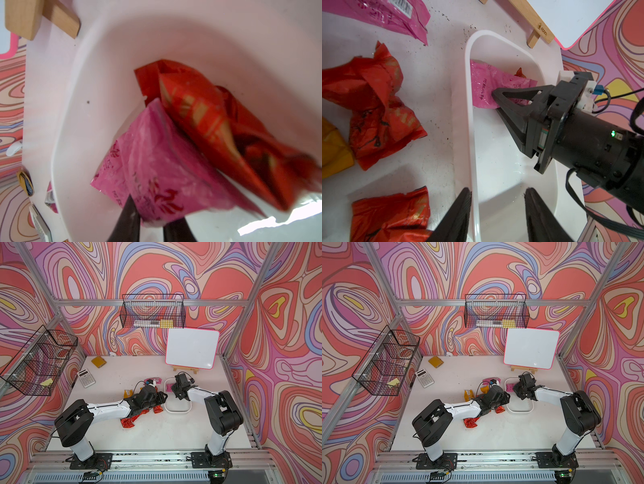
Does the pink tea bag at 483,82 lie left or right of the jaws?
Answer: Left
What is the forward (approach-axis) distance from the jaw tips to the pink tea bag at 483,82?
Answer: 4.9 in
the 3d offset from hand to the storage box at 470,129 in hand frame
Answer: Left 1.1 in, up 0.8 in, forward 2.0 in
